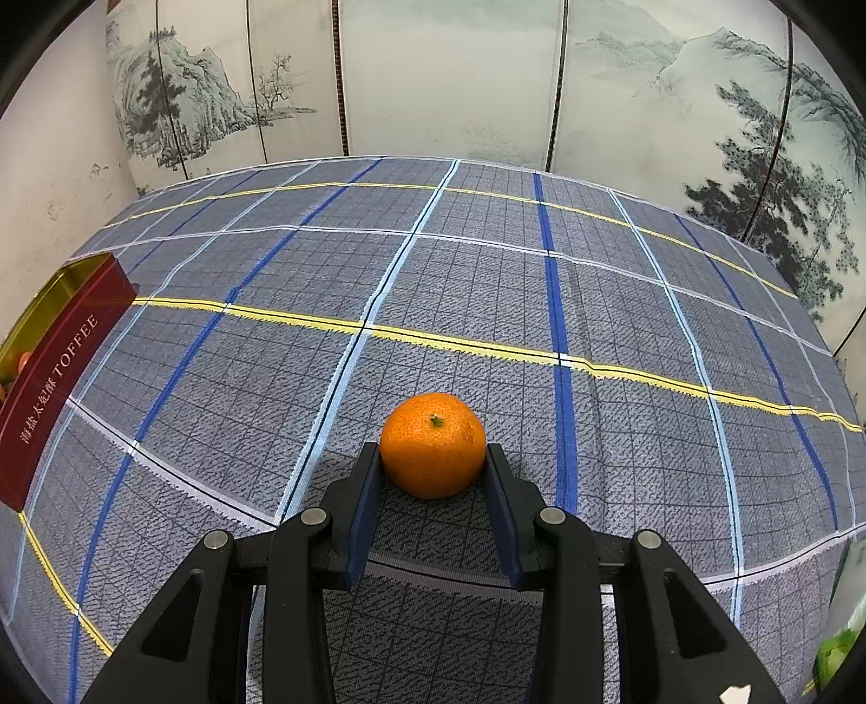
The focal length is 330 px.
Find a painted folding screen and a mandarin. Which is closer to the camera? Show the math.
Painted folding screen: pixel (444, 81), depth ≈ 51.8 cm
Mandarin: pixel (433, 452), depth ≈ 10.2 cm
Comparison: 10.2 < 51.8
Closer: mandarin
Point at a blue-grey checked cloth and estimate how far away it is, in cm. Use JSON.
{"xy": [595, 282], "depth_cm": 20.6}
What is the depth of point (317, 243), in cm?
23.6
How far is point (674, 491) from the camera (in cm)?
11.2
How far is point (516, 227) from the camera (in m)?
0.253
